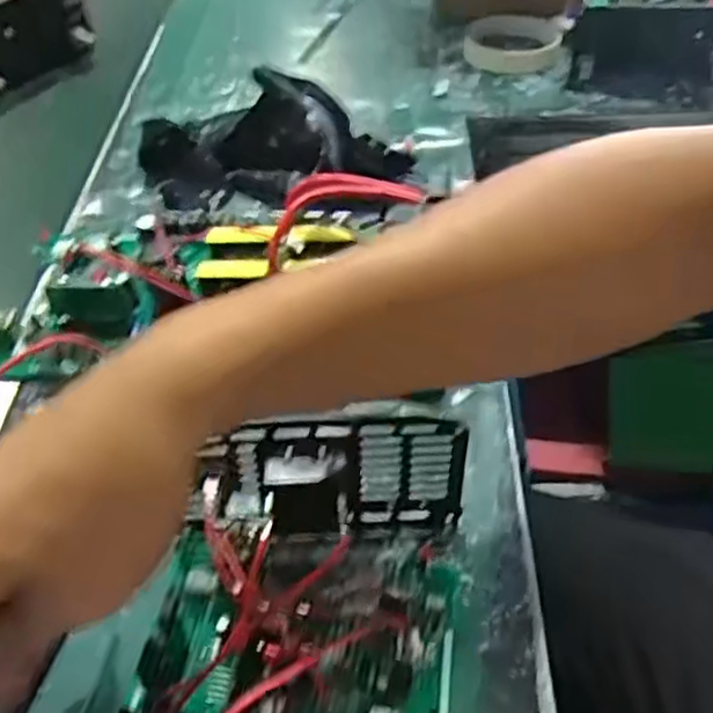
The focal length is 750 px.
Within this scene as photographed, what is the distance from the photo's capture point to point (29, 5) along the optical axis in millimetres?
668

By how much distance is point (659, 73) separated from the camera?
63.6 centimetres

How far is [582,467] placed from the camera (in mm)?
1044

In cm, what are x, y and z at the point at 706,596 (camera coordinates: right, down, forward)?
(24.5, 16.8, 52.6)

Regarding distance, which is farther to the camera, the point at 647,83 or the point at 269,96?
the point at 647,83

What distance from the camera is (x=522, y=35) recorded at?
708mm

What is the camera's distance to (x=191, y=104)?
626 mm

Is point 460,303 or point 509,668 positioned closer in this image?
point 460,303

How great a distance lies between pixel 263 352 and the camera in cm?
23.0

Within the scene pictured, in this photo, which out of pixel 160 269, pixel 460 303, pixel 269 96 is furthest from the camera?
pixel 269 96

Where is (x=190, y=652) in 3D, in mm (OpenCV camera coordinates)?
(-70, 125, 317)

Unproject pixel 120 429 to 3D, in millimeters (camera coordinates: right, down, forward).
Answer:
(-68, 21, 215)

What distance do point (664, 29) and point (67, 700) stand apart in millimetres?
623

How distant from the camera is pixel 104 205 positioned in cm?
53.9

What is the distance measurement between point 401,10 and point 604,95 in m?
0.250

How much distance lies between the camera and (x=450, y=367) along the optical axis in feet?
0.935

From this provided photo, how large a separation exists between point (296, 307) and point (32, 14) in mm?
590

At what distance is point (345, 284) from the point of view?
243 mm

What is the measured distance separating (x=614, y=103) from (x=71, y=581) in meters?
0.571

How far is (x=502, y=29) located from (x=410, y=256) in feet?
1.757

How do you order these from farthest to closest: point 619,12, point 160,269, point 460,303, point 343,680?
point 619,12, point 160,269, point 343,680, point 460,303

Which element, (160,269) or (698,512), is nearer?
(160,269)

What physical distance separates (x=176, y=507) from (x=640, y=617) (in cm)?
42.3
